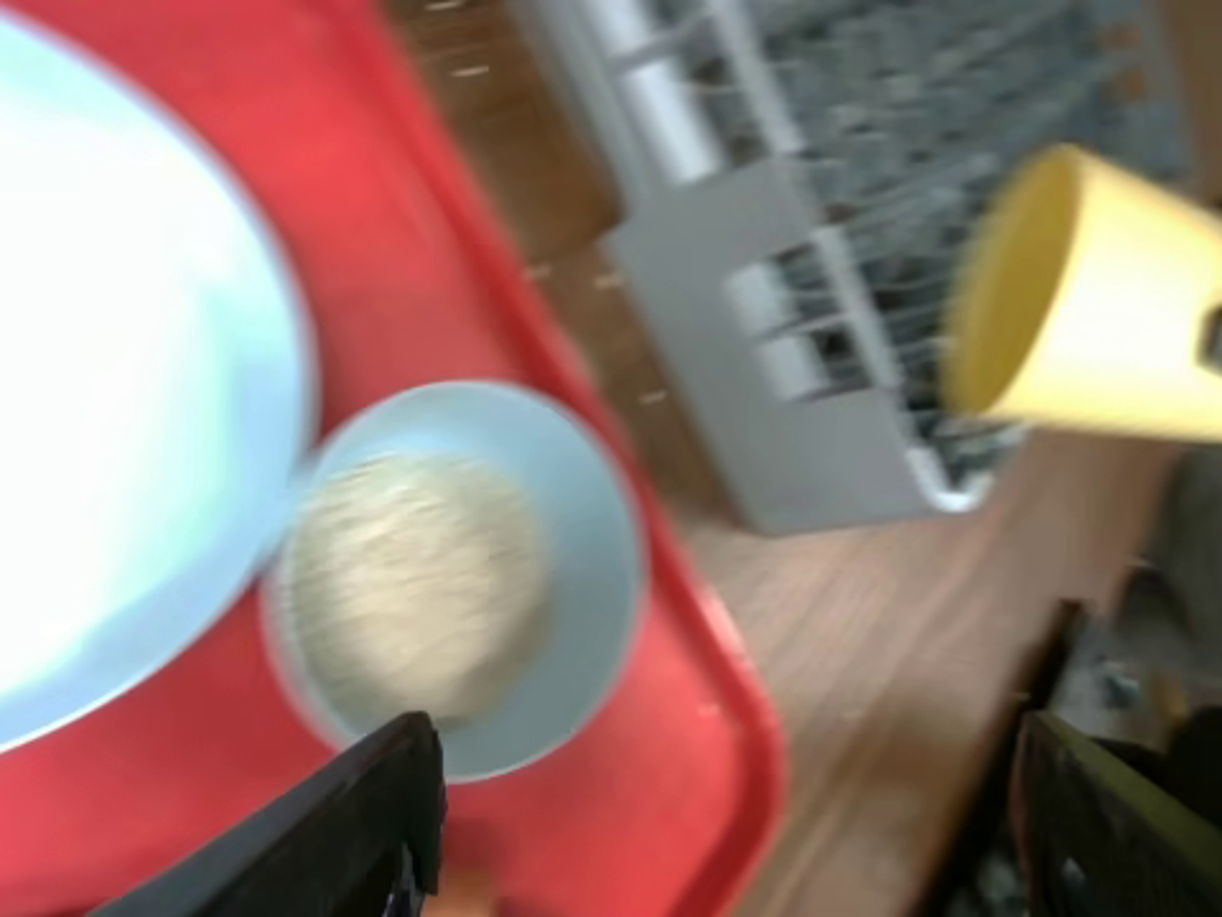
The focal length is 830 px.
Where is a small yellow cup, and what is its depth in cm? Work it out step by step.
Position in the image: (1103, 266)
Edges: (1107, 432), (1152, 184)
Size in the image = sqrt((1152 - 1107)^2 + (432 - 184)^2) = 252 px
Actual size ≈ 6.5 cm
Distance from the camera = focal length * actual size / size in the image = 830 * 6.5 / 252 = 21.4 cm
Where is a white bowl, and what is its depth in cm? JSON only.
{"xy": [487, 421], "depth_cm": 27.8}
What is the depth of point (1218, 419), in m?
0.224
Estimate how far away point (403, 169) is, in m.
0.293
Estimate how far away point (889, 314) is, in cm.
46.1
